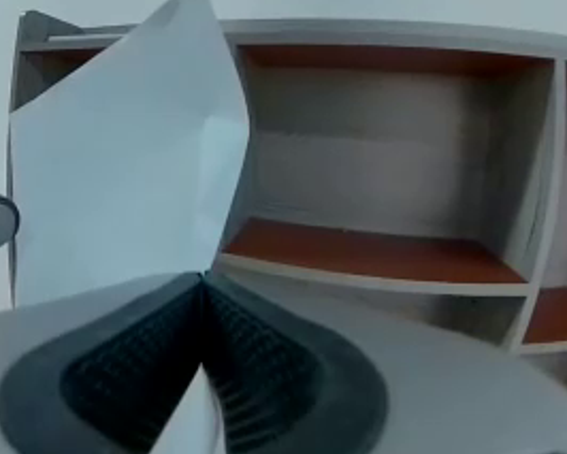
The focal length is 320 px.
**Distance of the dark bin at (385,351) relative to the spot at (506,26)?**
Not in view

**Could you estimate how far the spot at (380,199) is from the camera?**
0.410 m

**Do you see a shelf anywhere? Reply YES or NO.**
YES

